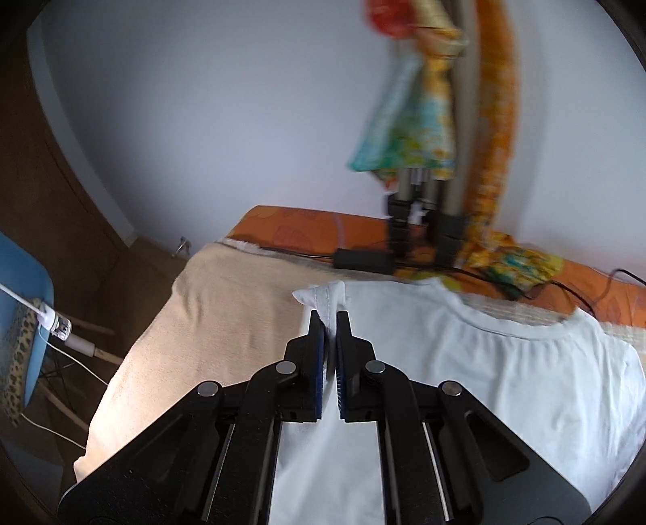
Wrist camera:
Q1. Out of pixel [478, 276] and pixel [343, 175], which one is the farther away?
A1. Looks like pixel [343, 175].

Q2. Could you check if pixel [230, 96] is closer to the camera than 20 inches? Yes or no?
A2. Yes.

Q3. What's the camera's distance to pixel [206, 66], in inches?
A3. Around 9.6 inches.

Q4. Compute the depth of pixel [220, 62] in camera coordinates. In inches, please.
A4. 9.2 inches or so.

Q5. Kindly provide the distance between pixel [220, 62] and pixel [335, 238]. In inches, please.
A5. Somewhere around 11.3 inches.

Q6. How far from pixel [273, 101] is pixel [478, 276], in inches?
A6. ~12.0 inches

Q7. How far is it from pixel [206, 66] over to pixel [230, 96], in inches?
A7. roughly 2.6 inches

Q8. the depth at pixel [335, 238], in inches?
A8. Pixel [335, 238] sits about 12.2 inches away.

